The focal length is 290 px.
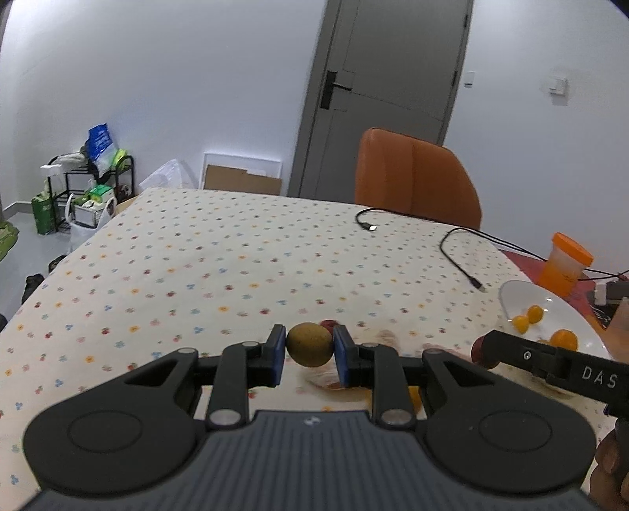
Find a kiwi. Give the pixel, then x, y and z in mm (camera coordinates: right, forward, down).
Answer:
[309, 345], at (-1, 129, 38)

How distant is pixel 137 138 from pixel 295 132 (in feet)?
3.109

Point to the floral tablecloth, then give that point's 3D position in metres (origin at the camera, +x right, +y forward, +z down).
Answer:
(196, 256), at (-0.127, 0.306, -0.007)

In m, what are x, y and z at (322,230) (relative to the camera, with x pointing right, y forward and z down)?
(0.014, 0.424, -0.047)

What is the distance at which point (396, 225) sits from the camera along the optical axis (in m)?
0.500

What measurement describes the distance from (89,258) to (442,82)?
187.4 centimetres

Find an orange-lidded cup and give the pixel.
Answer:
[566,264]

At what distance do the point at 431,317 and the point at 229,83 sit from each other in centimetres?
157.6

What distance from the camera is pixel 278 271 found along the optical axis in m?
0.313

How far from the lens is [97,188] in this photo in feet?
4.093

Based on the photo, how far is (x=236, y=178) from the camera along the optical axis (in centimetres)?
155.4

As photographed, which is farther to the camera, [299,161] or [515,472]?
[299,161]

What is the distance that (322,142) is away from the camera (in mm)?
1553

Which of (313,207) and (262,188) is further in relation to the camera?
(262,188)

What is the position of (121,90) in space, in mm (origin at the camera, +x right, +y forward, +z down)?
(-1125, 1227, -1018)

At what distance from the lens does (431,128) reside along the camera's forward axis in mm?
1543

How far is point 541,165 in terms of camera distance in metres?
0.850

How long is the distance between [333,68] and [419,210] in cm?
110.3

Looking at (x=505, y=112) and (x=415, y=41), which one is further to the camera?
(x=415, y=41)

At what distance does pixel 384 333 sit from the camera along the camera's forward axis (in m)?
0.239

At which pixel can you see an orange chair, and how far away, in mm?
[417,181], 722 mm
